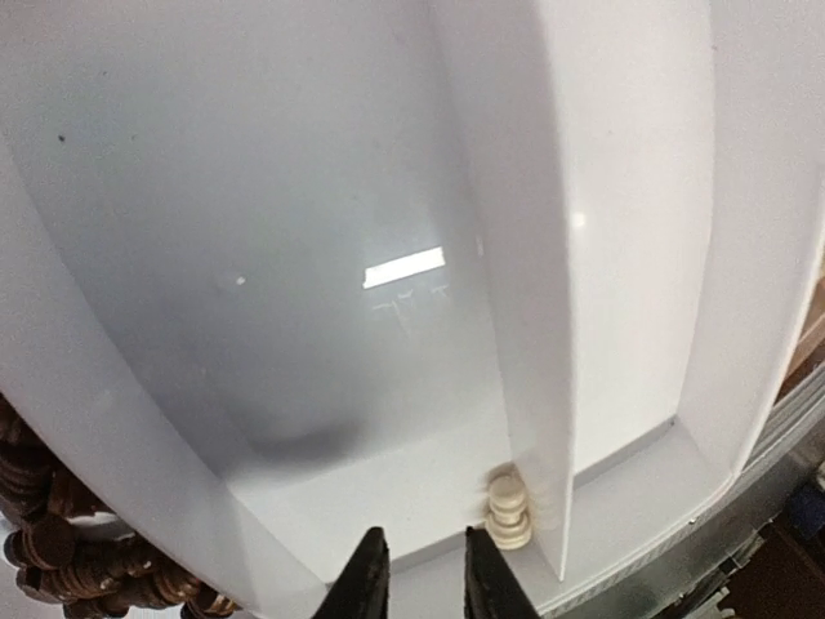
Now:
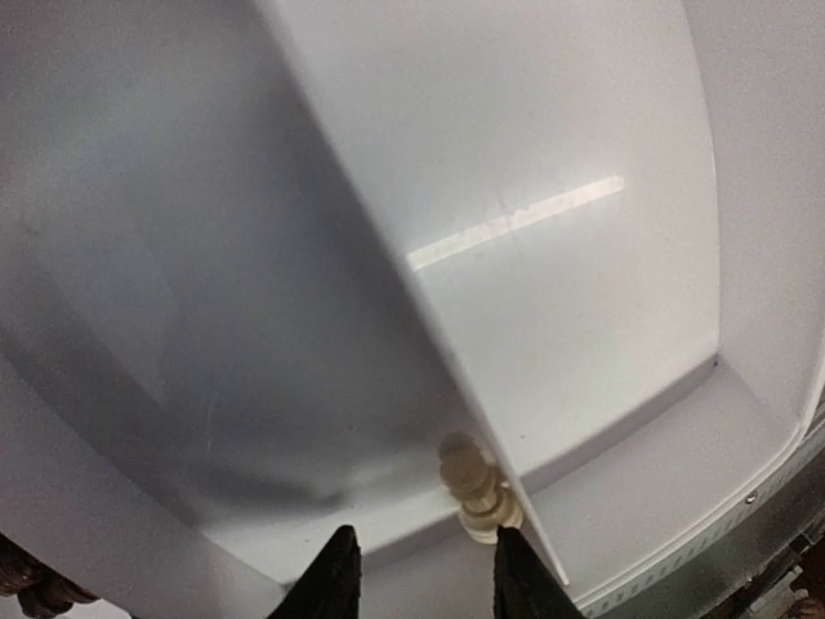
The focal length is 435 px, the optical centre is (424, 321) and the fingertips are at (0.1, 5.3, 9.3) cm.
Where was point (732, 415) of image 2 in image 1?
[681, 462]
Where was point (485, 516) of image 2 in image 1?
[512, 527]
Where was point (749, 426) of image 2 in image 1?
[696, 471]
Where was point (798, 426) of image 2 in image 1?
[730, 474]
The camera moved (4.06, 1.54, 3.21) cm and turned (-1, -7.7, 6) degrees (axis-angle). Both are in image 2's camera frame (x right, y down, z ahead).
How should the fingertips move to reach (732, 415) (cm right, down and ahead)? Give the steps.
Match in image 1: (681, 462)
Lens distortion: too large to triangulate
Estimated depth ≈ 10.8 cm
Right of the camera ≈ 9.4 cm
Down from the camera ≈ 2.9 cm
From the fingertips = (right, down, depth) - fingertips = (9.4, 2.9, 10.8) - (0.1, 5.3, 9.3) = (9.3, -2.4, 1.5) cm
Between the fingers? no
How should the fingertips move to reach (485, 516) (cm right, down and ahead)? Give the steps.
Match in image 1: (512, 527)
Lens distortion: too large to triangulate
Estimated depth ≈ 10.4 cm
Right of the camera ≈ 1.6 cm
Down from the camera ≈ 5.0 cm
From the fingertips = (right, down, depth) - fingertips = (1.6, 5.0, 10.4) - (0.1, 5.3, 9.3) = (1.5, -0.3, 1.1) cm
Between the fingers? maybe
